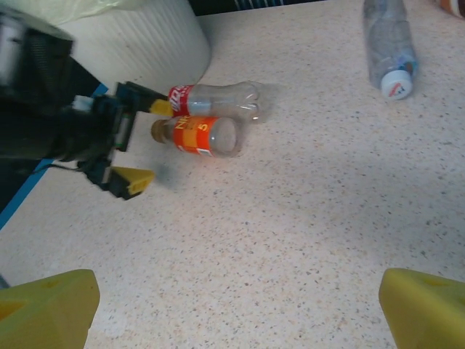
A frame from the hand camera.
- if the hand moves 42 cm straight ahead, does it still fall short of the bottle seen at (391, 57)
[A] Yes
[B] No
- B
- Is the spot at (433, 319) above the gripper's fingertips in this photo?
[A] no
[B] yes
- A
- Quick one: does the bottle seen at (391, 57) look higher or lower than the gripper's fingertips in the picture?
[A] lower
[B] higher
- B
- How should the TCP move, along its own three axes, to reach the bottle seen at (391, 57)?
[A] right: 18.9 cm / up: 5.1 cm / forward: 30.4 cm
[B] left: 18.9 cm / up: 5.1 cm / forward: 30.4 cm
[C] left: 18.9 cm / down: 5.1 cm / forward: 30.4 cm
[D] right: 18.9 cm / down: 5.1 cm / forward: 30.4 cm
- A
